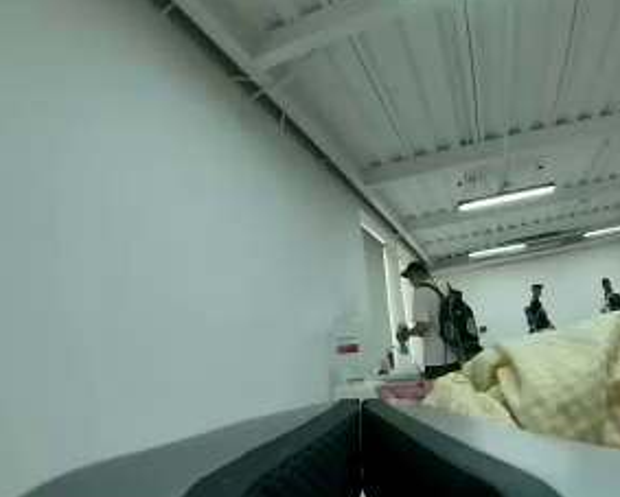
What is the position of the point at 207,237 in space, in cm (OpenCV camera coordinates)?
(-46.4, -4.8, 147.1)

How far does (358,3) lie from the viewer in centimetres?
142.1

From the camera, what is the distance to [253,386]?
151.7cm

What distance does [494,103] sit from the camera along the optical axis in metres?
2.259

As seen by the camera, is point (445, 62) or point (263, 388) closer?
point (263, 388)

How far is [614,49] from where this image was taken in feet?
5.038

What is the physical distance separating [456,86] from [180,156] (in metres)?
1.944

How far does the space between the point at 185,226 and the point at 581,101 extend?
3.140 meters

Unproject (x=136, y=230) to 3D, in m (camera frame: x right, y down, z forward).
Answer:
(-0.631, -0.061, 1.151)

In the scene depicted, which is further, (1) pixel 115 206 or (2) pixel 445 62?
(2) pixel 445 62

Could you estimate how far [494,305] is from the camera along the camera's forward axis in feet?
15.630

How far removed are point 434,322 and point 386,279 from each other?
1950 mm

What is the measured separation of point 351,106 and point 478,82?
0.965 metres

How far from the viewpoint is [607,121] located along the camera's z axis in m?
2.217

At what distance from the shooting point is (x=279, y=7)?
1537 millimetres

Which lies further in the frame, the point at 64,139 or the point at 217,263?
the point at 217,263

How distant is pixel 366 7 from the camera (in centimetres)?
138.6
